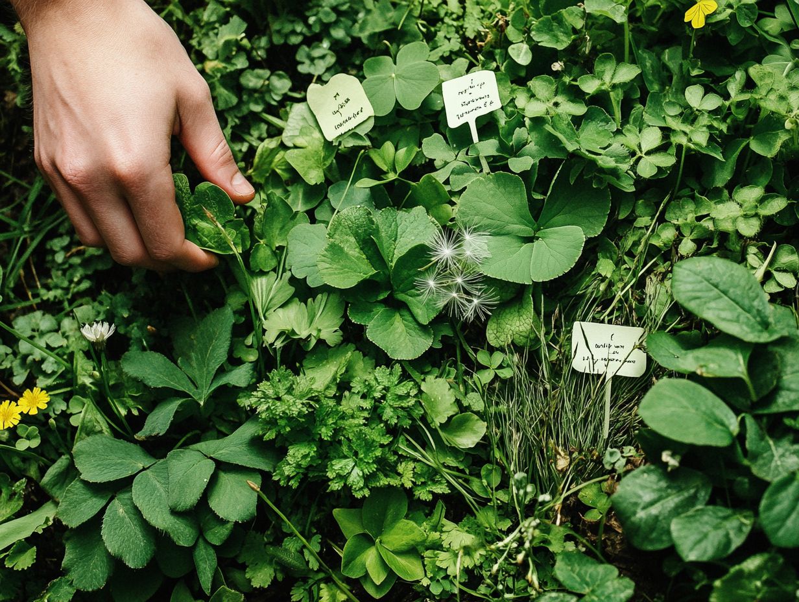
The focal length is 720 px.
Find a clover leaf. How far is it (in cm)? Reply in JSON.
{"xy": [528, 234], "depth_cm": 47.1}
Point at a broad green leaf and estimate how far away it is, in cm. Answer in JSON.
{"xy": [725, 298], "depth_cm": 38.7}
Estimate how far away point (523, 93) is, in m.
0.488
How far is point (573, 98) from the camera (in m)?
0.481
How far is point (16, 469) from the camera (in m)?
0.491
